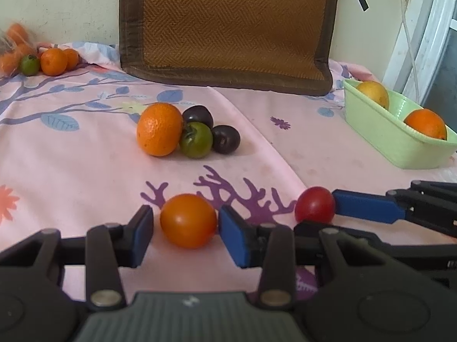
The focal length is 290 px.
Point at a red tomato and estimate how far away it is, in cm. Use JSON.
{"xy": [314, 205], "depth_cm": 16.9}
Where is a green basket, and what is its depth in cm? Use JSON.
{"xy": [388, 133], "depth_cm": 28.4}
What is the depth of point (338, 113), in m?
0.39
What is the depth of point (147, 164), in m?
0.21
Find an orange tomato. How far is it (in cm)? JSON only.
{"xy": [188, 220], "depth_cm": 14.1}
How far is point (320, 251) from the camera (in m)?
0.09
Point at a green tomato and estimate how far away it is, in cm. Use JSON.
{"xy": [196, 139], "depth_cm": 21.9}
